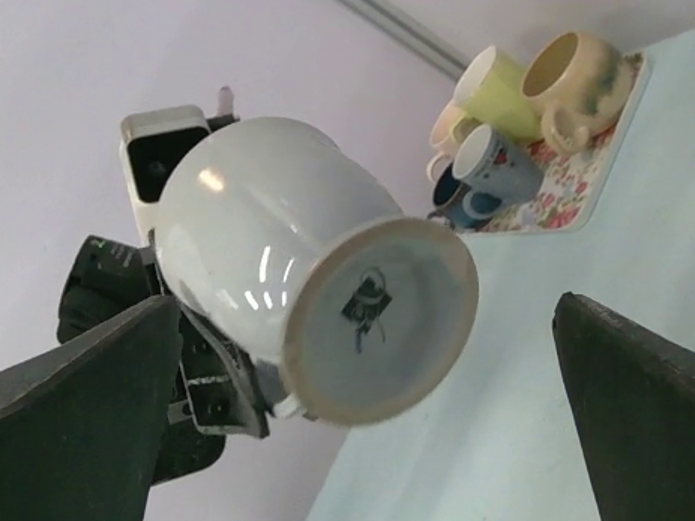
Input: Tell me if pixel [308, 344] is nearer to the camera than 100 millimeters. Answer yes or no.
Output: No
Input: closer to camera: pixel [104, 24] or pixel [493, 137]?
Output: Pixel [493, 137]
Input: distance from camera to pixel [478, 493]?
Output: 575 millimeters
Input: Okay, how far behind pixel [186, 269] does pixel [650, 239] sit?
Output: 309 millimeters
